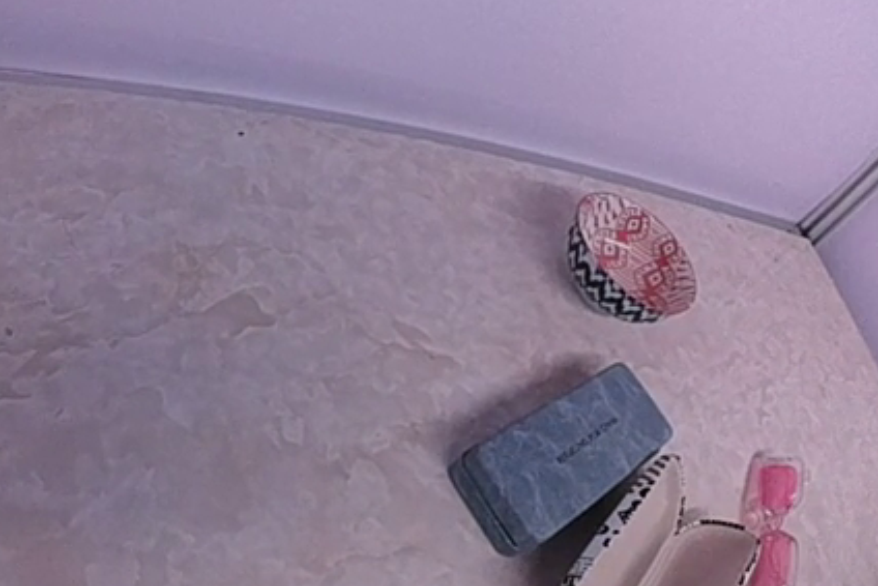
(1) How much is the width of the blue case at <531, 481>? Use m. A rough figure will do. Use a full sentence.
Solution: Measured across, the blue case at <531, 481> comes to 0.07 m.
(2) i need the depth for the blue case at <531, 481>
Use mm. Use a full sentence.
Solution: The camera is separated from the blue case at <531, 481> by 398 mm.
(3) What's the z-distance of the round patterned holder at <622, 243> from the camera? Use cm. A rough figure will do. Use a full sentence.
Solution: The round patterned holder at <622, 243> lies at roughly 58 cm from the camera.
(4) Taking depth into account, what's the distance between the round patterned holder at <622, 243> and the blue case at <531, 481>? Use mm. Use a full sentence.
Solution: The round patterned holder at <622, 243> and the blue case at <531, 481> are 276 mm apart.
